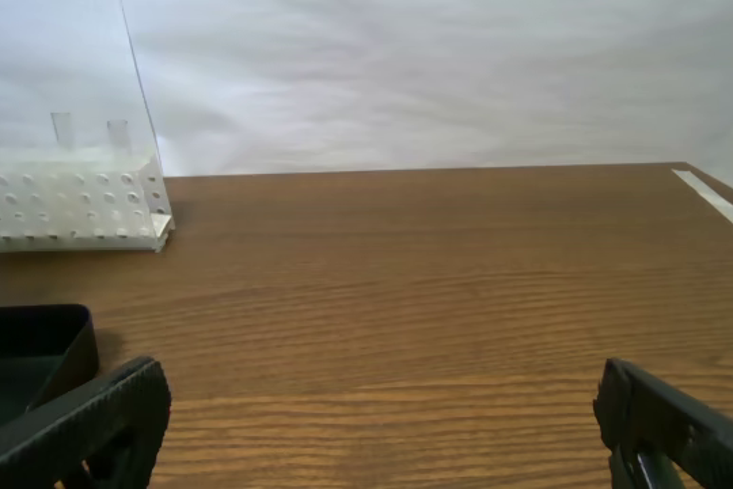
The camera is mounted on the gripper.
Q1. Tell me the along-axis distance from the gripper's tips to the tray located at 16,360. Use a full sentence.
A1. Only counting the approach direction, the tray located at 16,360 is forward of the fingertip plane by 136 millimetres.

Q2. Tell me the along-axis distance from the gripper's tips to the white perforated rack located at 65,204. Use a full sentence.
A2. Only counting the approach direction, the white perforated rack located at 65,204 is forward of the fingertip plane by 283 millimetres.

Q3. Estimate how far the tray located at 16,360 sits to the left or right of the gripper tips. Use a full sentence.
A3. The side offset from the fingertips to the tray located at 16,360 works out to 276 millimetres to the left.

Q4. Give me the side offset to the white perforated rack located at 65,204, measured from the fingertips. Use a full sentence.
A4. The arm's lateral step to align the jaws with the white perforated rack located at 65,204 is 319 millimetres to the left.

